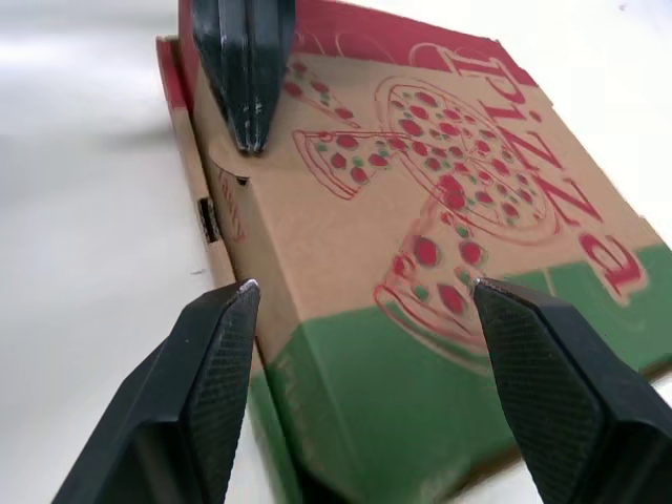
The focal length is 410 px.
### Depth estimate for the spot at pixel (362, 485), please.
4 in.

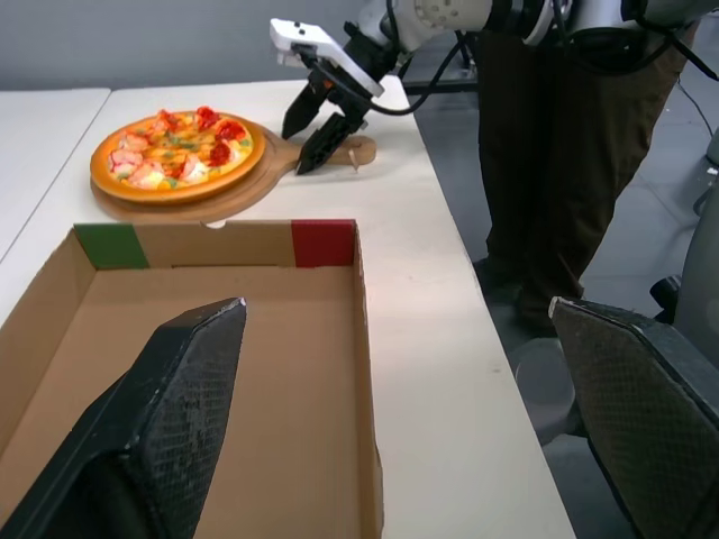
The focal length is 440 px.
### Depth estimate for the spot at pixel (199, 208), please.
16 in.

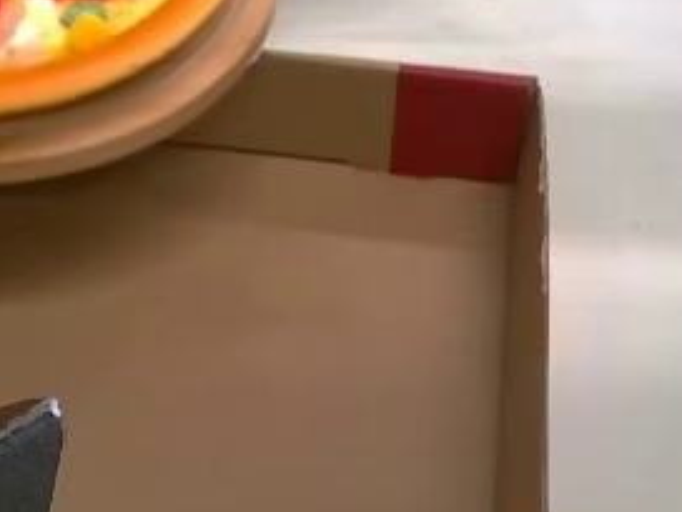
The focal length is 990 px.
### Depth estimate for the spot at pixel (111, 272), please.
13 in.

